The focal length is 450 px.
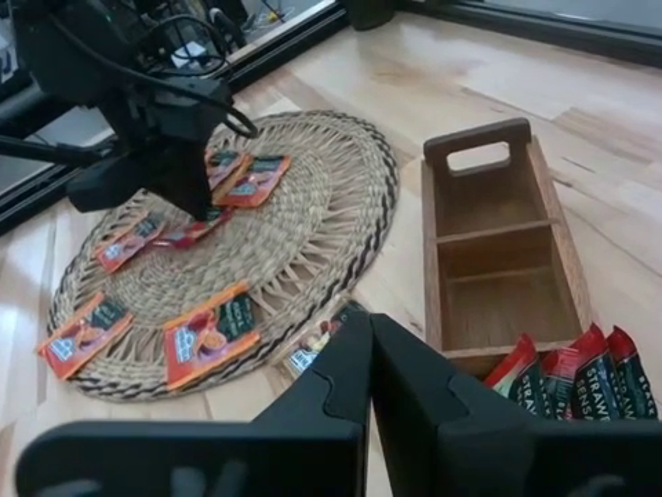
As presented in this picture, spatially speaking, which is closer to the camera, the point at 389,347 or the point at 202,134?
the point at 389,347

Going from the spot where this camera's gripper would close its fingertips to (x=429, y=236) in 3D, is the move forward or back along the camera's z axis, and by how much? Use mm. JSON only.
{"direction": "forward", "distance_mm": 161}

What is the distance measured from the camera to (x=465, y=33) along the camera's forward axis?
539mm

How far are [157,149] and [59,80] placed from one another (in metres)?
0.094

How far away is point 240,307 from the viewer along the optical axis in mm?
341

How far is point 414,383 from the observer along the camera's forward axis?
0.229 feet

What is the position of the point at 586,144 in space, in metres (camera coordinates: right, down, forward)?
(0.197, -0.080, 0.346)

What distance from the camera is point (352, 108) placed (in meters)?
0.513

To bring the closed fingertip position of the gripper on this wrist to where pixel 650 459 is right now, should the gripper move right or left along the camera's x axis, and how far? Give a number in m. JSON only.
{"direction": "right", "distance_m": 0.017}

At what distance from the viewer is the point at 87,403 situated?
0.346 m

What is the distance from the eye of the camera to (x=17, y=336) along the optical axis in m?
0.445

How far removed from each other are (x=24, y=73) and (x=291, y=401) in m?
1.202

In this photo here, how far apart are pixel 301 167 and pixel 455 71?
0.202m

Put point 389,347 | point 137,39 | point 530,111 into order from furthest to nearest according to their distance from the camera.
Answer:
point 530,111 → point 137,39 → point 389,347

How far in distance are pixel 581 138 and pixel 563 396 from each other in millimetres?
253

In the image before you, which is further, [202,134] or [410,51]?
[410,51]

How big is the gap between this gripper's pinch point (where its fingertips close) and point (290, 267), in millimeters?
256

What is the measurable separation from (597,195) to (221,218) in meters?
0.322

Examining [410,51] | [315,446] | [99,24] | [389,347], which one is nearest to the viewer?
[315,446]

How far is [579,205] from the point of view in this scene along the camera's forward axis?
1.017 ft

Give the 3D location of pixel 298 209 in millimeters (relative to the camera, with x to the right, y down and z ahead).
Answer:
(-30, -36, 409)

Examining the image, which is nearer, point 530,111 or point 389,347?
point 389,347

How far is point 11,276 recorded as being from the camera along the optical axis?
539 millimetres

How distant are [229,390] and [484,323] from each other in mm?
174

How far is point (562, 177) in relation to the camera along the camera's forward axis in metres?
0.332

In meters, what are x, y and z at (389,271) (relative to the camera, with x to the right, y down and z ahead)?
(0.043, 0.017, 0.329)

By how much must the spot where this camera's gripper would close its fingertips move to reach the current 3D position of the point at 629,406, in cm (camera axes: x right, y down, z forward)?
(9.4, 3.6, 4.6)
